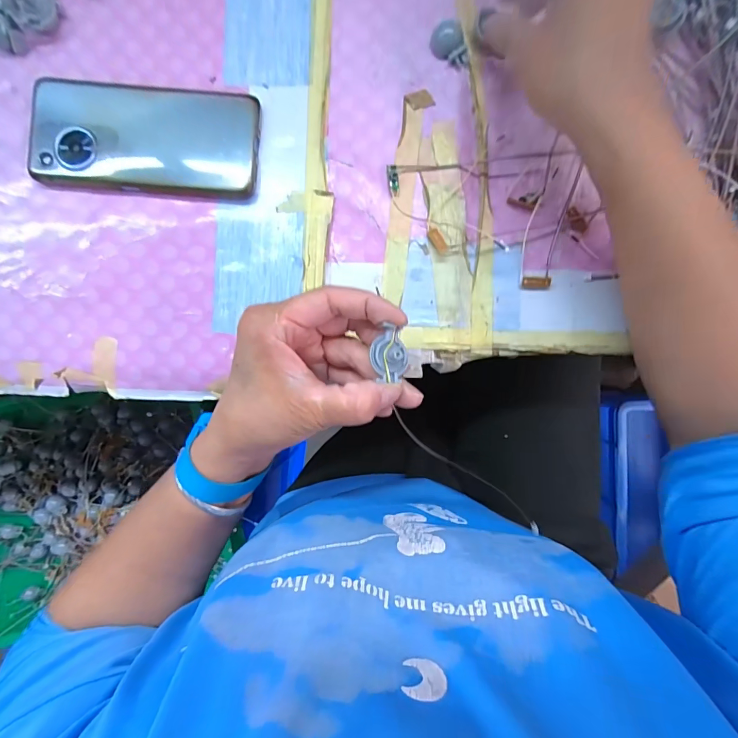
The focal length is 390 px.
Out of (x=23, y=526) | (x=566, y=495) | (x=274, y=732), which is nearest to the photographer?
(x=274, y=732)

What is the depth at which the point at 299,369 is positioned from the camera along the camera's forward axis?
0.228 m

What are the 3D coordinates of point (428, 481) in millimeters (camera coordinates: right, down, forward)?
(59, 112, 393)

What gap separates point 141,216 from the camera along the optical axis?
301mm

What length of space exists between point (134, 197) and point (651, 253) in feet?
1.187

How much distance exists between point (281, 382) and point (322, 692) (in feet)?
0.481

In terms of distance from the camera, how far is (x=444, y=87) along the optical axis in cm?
30.2

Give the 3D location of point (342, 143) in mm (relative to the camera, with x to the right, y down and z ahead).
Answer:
(-20, -174, 304)

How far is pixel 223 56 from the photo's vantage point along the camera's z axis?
0.303m

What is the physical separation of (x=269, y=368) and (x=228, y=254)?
0.428 feet

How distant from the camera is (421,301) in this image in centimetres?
30.4

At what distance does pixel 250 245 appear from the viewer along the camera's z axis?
30.7 centimetres

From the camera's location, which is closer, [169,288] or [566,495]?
[169,288]

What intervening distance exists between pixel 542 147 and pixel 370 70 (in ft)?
0.477

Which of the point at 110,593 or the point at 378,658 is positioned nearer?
the point at 378,658

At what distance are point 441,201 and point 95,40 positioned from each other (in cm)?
29.3

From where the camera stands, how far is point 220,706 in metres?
0.167

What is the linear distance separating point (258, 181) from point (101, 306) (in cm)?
15.5

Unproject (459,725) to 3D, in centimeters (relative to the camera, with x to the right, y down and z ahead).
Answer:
(3.8, 15.1, 16.7)

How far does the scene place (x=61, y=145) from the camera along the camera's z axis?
29.1 cm

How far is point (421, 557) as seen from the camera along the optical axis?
253 millimetres

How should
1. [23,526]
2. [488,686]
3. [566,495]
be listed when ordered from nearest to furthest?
[488,686] < [566,495] < [23,526]

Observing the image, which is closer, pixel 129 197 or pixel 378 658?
pixel 378 658
